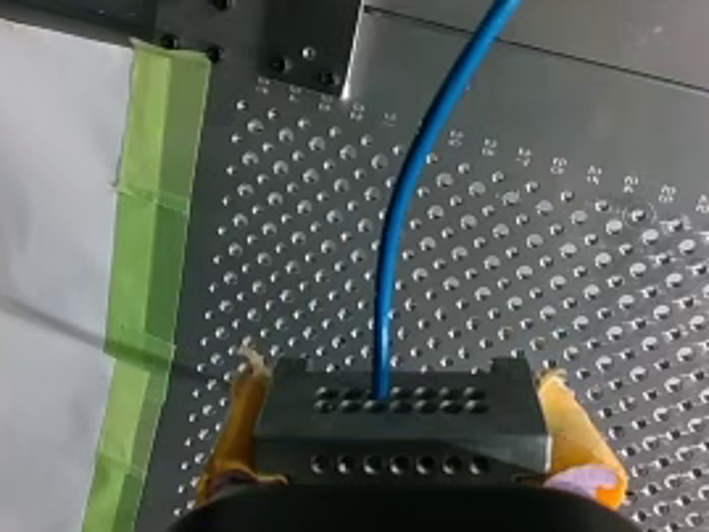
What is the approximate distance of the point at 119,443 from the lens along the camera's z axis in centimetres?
58.4

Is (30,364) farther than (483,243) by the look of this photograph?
Yes

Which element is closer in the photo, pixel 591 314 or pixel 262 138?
pixel 591 314

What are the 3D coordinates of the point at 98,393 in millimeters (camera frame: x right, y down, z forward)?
(-184, 92, 579)

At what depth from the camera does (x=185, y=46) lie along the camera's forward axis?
1.595 feet

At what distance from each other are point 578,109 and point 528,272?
0.097 meters

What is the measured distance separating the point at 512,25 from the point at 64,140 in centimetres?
29.5

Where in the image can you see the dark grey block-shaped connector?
[407, 443]

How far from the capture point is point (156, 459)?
22.77 inches

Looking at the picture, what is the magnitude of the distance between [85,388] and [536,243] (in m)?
0.340

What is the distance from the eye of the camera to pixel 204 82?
489 millimetres

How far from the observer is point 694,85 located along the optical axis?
0.411 metres

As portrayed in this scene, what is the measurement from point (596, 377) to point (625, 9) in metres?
0.207

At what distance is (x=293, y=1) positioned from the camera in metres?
0.456

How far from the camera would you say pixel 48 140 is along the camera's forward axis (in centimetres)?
53.4

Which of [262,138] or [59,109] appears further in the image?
[59,109]

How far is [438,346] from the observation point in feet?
1.609

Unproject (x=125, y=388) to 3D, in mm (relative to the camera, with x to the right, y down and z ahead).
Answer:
(-163, 87, 570)
